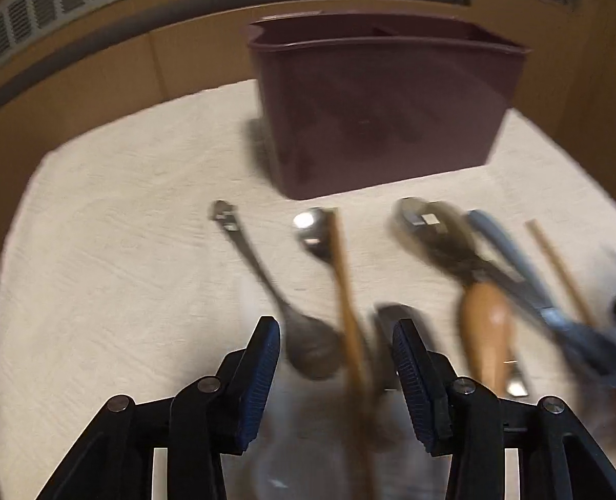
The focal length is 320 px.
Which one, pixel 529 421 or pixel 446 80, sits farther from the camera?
pixel 446 80

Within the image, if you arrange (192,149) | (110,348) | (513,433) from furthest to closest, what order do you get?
(192,149) > (110,348) > (513,433)

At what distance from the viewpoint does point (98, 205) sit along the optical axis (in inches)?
8.54

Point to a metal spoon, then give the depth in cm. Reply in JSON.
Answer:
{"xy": [305, 346], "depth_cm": 14.5}

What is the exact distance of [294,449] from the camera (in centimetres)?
11.7

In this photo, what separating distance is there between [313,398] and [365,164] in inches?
5.53

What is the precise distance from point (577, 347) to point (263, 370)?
0.540ft

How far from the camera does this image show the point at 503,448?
0.048 m

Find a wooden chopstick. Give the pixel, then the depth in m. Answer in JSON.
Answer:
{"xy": [348, 320], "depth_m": 0.149}

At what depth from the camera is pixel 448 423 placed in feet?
0.206

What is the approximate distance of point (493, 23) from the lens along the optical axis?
0.339m

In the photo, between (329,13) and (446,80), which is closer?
(446,80)

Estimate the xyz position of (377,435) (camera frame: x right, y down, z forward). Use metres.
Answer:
(0.029, 0.081, 0.118)

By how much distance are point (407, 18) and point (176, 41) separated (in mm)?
254

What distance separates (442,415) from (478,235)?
14.5 cm

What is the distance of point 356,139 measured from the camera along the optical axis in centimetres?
17.6

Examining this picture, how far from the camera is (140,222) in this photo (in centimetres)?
20.2

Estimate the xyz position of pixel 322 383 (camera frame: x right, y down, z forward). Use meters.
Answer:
(0.006, 0.061, 0.134)

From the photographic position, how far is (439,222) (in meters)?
0.171
